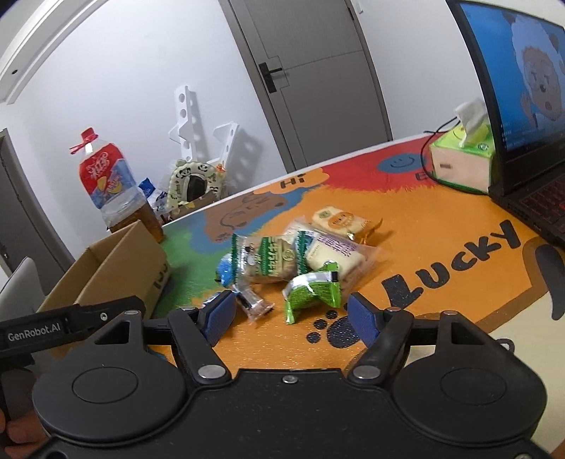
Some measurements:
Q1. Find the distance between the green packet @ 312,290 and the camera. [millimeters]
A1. 224

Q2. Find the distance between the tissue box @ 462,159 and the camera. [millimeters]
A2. 278

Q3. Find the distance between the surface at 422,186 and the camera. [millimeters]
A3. 346

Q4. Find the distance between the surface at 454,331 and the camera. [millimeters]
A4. 76

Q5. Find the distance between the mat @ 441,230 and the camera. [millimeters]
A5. 261

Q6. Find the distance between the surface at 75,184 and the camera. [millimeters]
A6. 1824

